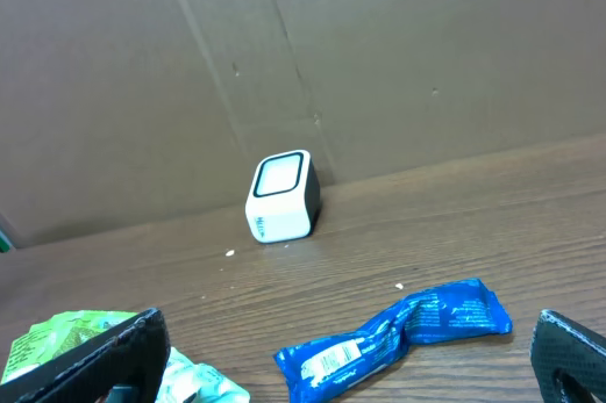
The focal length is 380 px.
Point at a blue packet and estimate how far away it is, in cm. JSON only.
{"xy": [450, 311], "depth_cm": 29.9}
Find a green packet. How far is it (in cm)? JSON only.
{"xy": [194, 383], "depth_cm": 27.8}
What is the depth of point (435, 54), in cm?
54.9
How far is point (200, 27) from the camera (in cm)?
57.8
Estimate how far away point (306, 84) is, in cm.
59.8
